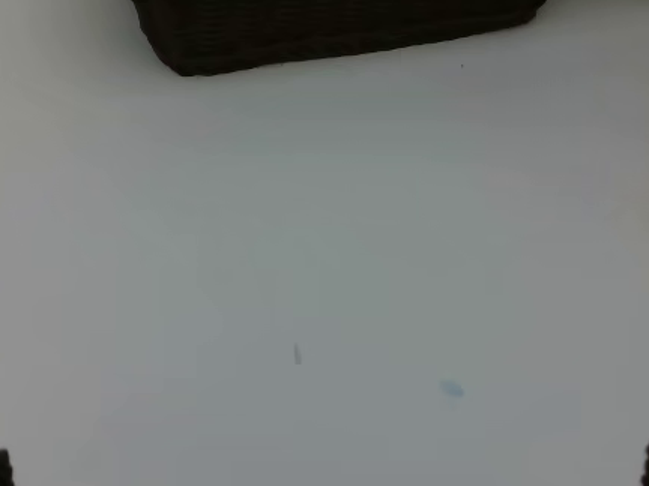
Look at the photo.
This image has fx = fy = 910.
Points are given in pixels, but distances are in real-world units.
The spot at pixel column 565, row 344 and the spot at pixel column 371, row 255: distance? Approx. 102 mm.
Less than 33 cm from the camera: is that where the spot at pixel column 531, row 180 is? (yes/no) No.
